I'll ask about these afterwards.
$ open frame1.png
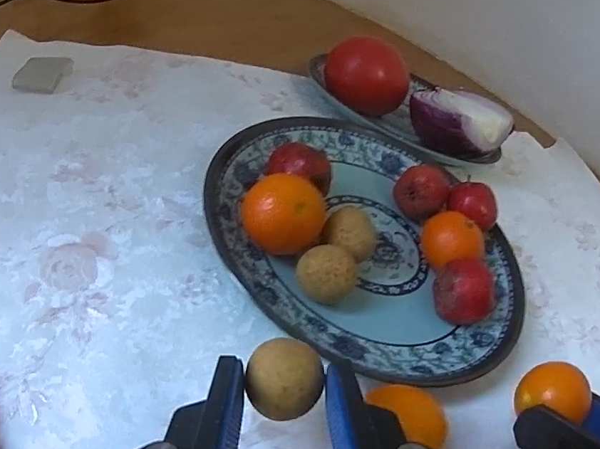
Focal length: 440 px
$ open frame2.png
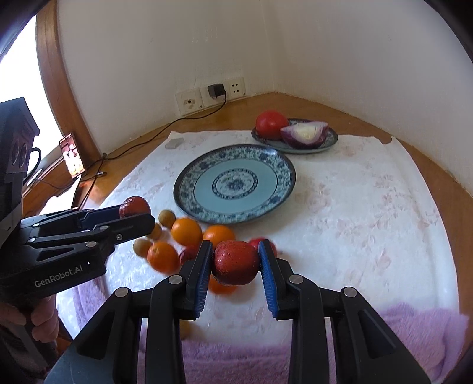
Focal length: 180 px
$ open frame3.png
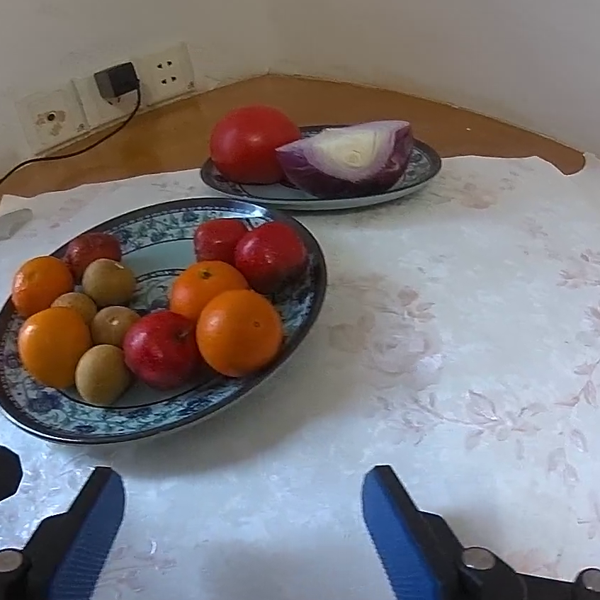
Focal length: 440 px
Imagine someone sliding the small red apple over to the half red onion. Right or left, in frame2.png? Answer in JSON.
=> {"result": "right"}
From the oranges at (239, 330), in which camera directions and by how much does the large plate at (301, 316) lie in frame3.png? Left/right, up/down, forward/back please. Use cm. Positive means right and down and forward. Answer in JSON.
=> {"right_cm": 2.5, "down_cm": -0.8, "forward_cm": 3.1}
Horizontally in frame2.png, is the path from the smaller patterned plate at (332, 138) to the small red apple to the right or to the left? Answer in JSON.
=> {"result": "left"}
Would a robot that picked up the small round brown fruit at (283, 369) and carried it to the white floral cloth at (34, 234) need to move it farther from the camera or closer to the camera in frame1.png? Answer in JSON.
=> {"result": "farther"}
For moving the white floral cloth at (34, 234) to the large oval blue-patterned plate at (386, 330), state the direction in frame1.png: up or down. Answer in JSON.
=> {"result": "down"}
